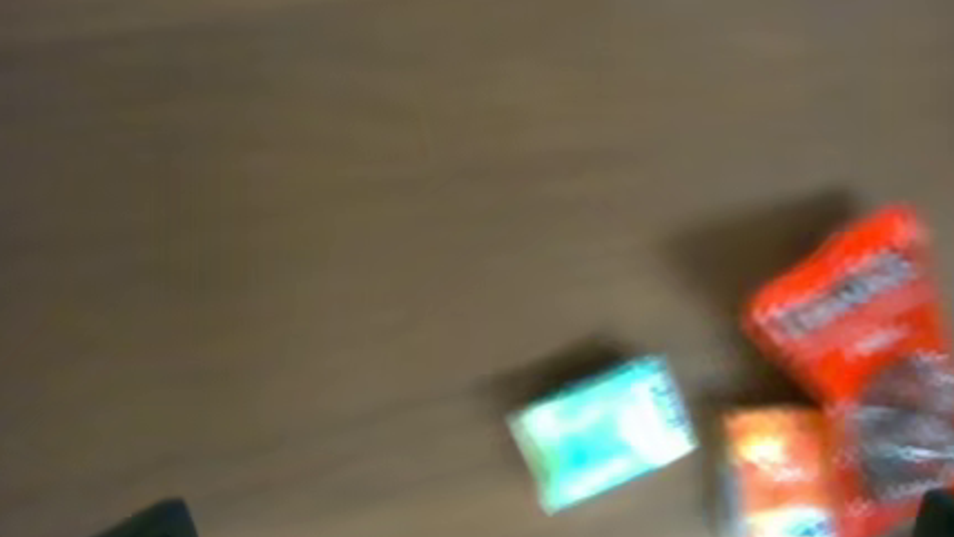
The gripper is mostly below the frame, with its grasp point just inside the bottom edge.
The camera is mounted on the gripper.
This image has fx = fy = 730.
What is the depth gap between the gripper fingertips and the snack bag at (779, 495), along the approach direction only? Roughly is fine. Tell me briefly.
Looks like 9 inches.
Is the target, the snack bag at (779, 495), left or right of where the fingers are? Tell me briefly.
Easy: right.
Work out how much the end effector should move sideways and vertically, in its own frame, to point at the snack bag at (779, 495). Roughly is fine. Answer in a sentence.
It's 4 inches right and 8 inches down.
